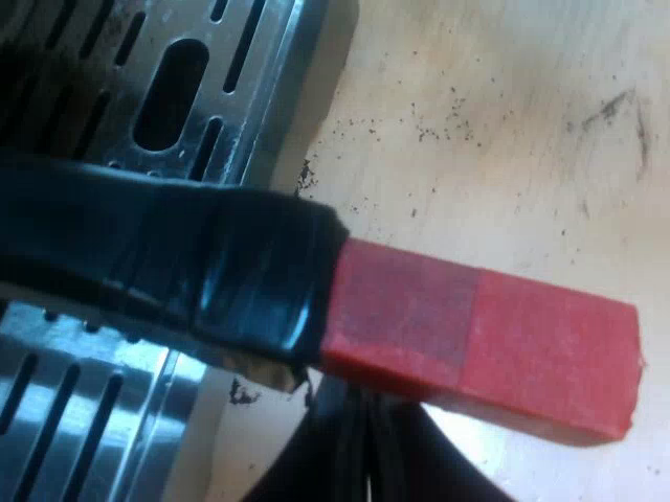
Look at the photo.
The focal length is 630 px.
Input: I'm wondering how far the slotted steel drip tray at pixel (94, 408) is from the table at pixel (503, 136).
1) 11.2 cm
2) 24.0 cm
Output: 2) 24.0 cm
Input: I'm wondering how far the spot at (278, 430) is from the spot at (251, 402).
1) 11.2 cm
2) 6.1 cm
3) 1.8 cm
4) 3.3 cm
Output: 3) 1.8 cm
Input: I'm wondering how far the spot at (461, 470) is from the spot at (72, 334).
1) 19.4 cm
2) 13.2 cm
Output: 1) 19.4 cm
Input: I'm wondering how far the spot at (111, 370) is from the spot at (203, 38).
1) 20.6 cm
2) 14.6 cm
Output: 2) 14.6 cm
